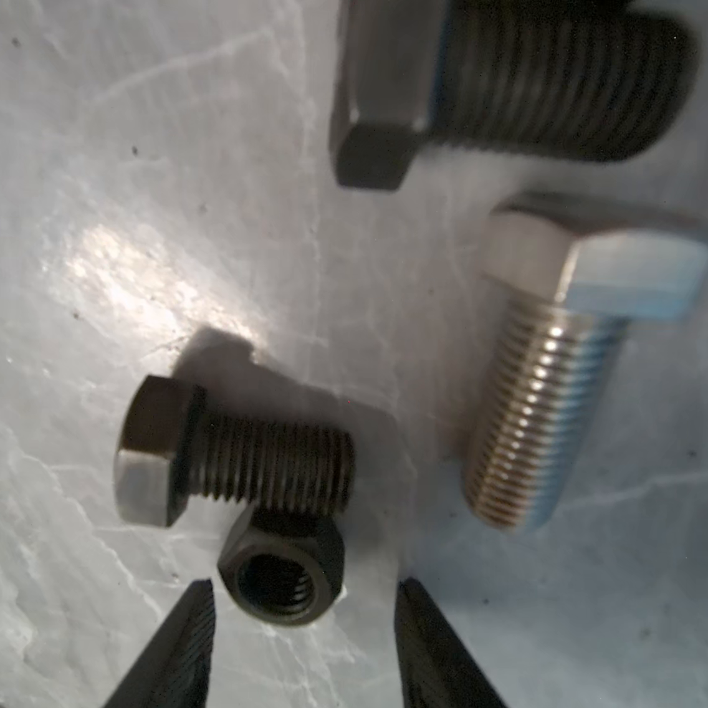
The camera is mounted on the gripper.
Suppose the silver screw at x=598, y=263 leans over sideways onto the black nut at x=287, y=601. Which side of the silver screw at x=598, y=263 should be propped, right or left, camera's view? Answer: left
If a robot sorting these two by position mixed up its rule and ordered them right-to-left instead of left-to-right, which comes first, the black nut at x=287, y=601 or the silver screw at x=598, y=263? Answer: the silver screw
Pulled directly away from the camera, would the black nut at x=287, y=601 lead the way ahead of the silver screw at x=598, y=263? Answer: yes
